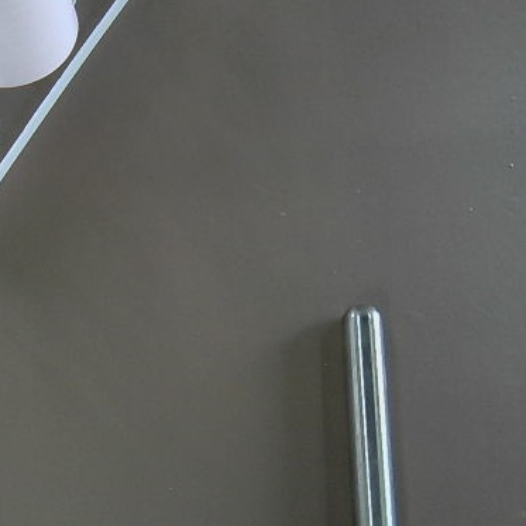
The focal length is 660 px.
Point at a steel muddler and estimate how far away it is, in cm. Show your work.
Pixel: (374, 456)
Edges: (353, 460), (393, 458)
Size in pixels = √((393 − 353)² + (460 − 458)²) = 40 px
Physical size ≈ 2.3 cm
Depth = focal length × physical size ÷ size in pixels = 660 × 2.3 ÷ 40 = 37.9 cm
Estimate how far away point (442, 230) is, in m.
0.424
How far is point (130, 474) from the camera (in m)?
0.394
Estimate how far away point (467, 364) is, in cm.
41.3
